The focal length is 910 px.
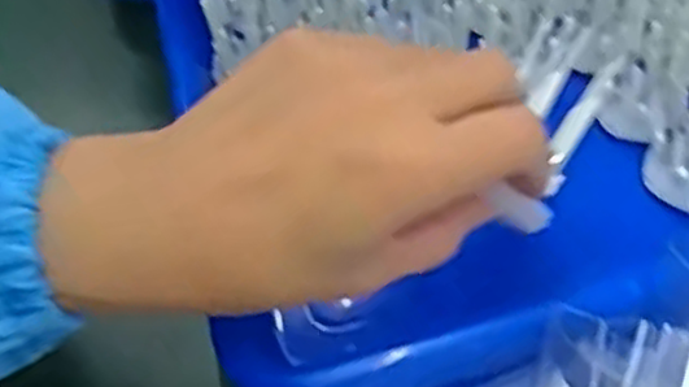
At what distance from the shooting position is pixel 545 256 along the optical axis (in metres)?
0.37

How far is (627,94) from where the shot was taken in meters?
0.38

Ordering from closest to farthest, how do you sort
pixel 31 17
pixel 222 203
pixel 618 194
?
1. pixel 222 203
2. pixel 618 194
3. pixel 31 17

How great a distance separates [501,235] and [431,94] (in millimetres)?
119

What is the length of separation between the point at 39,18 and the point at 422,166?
1.620 feet

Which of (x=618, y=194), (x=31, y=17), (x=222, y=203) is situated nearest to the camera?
(x=222, y=203)

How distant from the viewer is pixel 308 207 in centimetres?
26.6

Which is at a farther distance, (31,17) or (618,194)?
(31,17)

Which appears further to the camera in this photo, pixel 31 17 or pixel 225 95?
pixel 31 17

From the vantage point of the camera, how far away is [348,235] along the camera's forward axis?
27.1cm

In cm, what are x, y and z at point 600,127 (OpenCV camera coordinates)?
(11.0, -2.8, 38.6)

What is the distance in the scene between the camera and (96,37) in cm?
70.7

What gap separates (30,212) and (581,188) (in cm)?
22.5

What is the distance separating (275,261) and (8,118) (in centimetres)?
9.2

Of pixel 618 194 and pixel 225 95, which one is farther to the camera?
pixel 618 194

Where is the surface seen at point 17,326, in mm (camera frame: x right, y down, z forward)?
(-95, 38, 272)

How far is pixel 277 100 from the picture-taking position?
27.7 centimetres

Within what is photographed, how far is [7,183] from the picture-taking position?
10.48 inches

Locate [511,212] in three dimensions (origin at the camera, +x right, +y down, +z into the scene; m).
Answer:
(0.060, 0.006, 0.322)

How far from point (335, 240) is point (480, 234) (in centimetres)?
11.5

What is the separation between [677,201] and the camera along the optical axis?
1.185 ft

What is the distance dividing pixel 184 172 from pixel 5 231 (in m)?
0.05

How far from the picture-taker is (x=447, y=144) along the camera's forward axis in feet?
0.88
